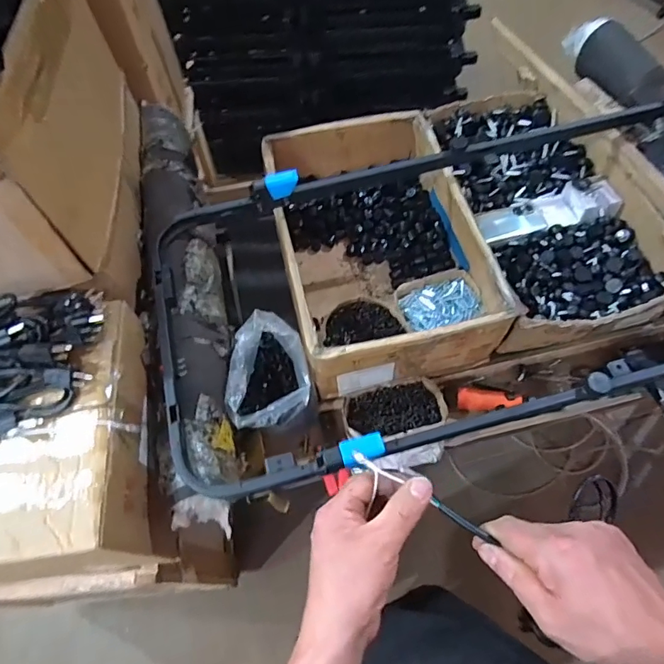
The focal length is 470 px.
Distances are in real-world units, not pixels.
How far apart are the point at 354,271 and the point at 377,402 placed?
0.309m

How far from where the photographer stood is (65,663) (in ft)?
4.464

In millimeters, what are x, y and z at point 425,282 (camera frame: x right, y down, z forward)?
(183, -97, 916)

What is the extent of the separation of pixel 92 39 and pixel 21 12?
0.339 metres

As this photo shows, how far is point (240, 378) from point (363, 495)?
0.387 meters

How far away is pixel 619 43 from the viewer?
3.544 ft

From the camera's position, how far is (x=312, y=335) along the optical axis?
2.435ft

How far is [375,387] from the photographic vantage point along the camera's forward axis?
33.32 inches

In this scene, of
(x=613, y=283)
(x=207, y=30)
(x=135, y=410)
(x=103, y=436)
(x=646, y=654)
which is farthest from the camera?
(x=207, y=30)

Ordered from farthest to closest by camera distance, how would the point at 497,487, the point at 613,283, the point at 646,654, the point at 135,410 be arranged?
the point at 497,487
the point at 613,283
the point at 135,410
the point at 646,654

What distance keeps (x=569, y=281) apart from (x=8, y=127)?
0.909 m

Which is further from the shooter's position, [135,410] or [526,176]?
[526,176]

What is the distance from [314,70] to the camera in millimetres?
1566

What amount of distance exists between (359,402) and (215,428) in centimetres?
27.0

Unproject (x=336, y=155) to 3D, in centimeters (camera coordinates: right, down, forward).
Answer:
(1.0, -38.6, 102.6)

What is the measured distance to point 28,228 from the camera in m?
0.588

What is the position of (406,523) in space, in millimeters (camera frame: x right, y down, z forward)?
(59, 152, 371)

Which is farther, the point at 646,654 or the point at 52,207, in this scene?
the point at 52,207

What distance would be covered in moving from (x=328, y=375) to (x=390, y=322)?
0.187 metres

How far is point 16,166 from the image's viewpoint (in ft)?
1.754

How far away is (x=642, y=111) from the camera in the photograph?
2.999 feet

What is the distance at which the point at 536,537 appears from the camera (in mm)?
350

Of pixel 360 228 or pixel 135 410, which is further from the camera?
pixel 360 228
